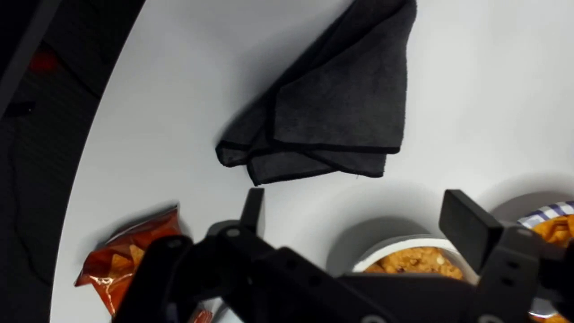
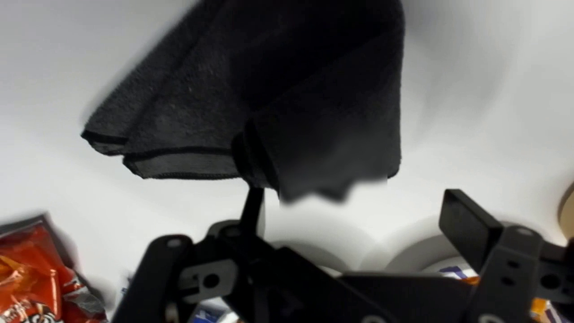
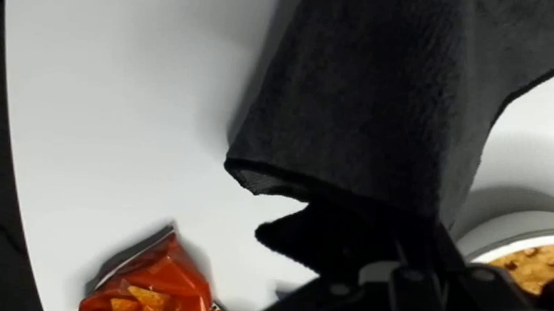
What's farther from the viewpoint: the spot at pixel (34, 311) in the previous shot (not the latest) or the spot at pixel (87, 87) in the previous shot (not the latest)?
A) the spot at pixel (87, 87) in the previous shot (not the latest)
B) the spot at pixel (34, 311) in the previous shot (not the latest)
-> B
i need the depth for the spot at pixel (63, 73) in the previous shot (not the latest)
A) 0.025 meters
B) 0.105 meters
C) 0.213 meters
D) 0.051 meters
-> C
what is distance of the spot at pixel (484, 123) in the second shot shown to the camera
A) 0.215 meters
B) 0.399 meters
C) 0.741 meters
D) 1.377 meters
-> A
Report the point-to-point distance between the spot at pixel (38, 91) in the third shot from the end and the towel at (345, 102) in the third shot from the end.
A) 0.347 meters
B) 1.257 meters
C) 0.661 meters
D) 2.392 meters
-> B
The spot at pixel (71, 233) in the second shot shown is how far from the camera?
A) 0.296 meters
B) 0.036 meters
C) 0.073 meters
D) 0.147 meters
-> A
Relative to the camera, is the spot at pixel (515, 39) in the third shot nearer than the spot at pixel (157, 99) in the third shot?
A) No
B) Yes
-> B
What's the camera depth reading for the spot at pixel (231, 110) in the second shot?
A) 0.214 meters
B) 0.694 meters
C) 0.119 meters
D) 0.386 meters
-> A
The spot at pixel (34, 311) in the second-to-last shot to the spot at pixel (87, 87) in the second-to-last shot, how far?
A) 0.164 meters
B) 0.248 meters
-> B
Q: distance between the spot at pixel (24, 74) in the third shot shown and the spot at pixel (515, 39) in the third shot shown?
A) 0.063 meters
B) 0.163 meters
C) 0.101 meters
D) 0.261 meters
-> D
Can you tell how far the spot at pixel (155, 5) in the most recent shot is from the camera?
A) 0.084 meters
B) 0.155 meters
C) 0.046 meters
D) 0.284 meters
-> D
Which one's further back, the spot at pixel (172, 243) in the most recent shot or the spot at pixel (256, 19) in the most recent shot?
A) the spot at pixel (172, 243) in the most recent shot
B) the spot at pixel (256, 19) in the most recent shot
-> A
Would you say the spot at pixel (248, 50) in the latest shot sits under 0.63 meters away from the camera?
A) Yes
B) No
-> A
